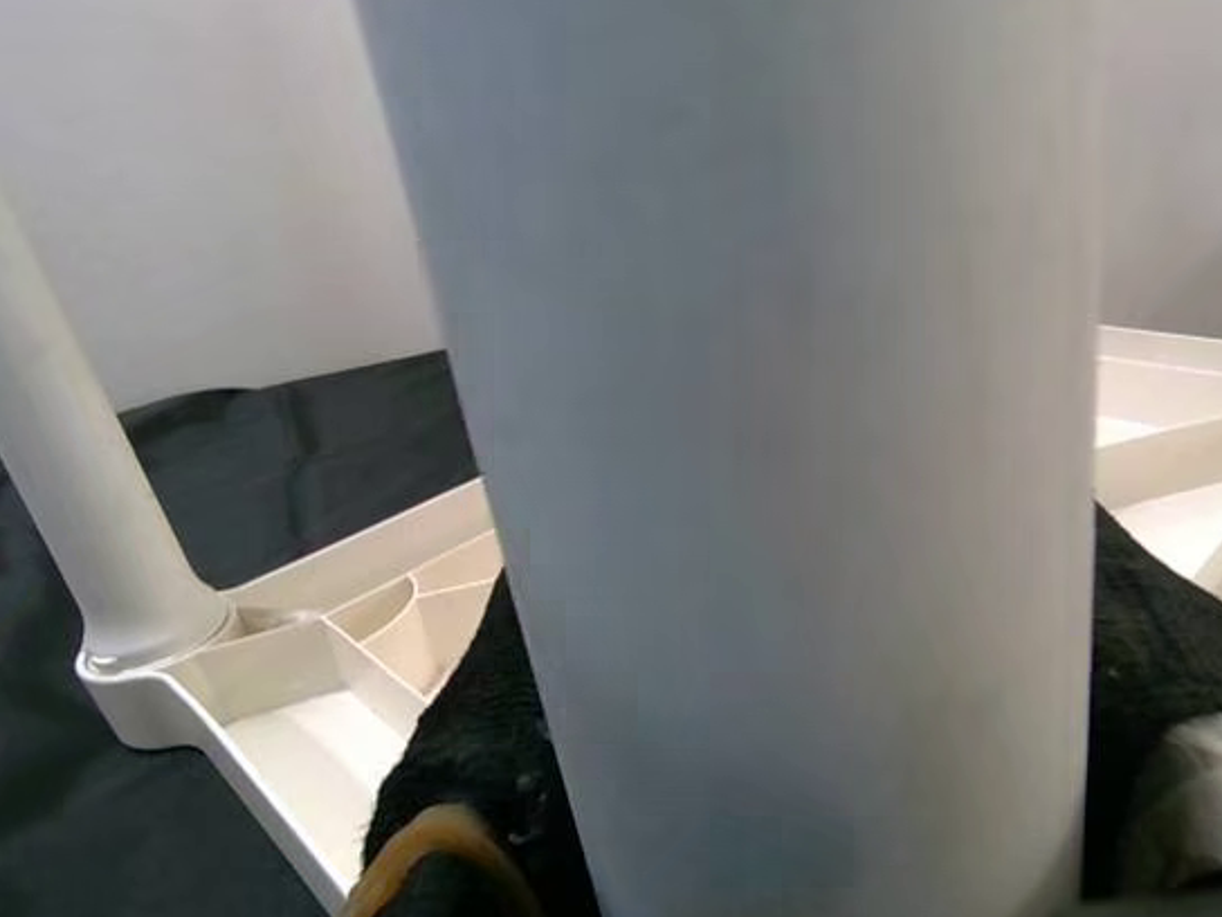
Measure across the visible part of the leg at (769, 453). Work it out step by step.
True size: about 4.3 cm
Opposite edges: (480, 461), (1093, 446)
Size in the image = sqrt((1093 - 480)^2 + (461 - 446)^2) = 613 px
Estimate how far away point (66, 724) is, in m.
0.265
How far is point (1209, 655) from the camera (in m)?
0.063
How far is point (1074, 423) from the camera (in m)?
0.064
